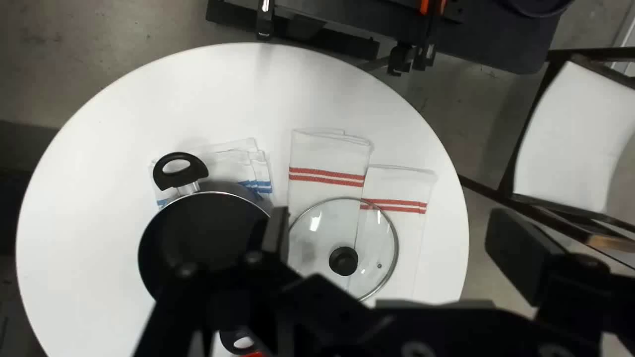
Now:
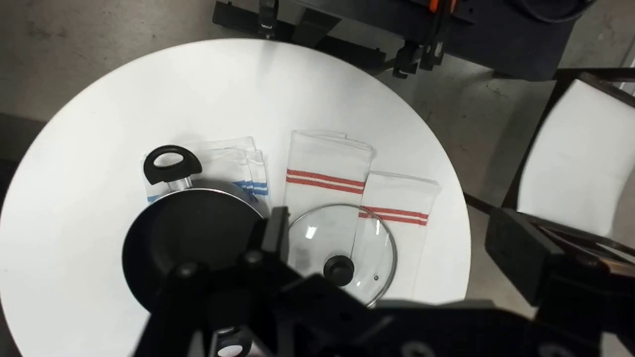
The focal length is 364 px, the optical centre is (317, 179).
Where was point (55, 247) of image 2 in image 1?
[72, 252]
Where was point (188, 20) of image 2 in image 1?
[181, 19]
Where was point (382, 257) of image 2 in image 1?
[384, 245]
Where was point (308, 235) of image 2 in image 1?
[313, 228]
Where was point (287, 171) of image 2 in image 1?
[290, 169]
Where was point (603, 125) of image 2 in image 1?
[595, 104]
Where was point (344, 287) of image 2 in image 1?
[349, 277]
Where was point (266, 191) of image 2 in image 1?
[270, 189]
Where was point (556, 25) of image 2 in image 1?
[542, 19]
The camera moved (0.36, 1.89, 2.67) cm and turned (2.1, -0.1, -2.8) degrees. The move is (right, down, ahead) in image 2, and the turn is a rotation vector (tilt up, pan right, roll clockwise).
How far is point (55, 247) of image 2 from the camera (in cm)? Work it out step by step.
Match in image 1: (72, 252)
Lens distortion: small
Without the rotation = (72, 252) rotated by (-2.1, 0.1, 2.8) degrees = (67, 254)
Shift in x = 67 − 55 = 12 px
Pixels from centre = 67 − 317 = -250 px
Depth = (focal length × move right − pixels from centre × move ahead) ÷ shift = (364 × 0.36 − (-250) × 2.67) ÷ 12 = (131.04 − (-667.5)) ÷ 12 = 798.54 ÷ 12 = 66.5 cm
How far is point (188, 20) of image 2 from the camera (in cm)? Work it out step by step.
Match in image 1: (181, 19)
Lens distortion: small
Without the rotation = (181, 19) rotated by (-2.1, 0.1, 2.8) degrees = (191, 28)
Shift in y = 28 − 20 = 8 px, too small to triangulate
Estimated depth ≈ 132.8 cm
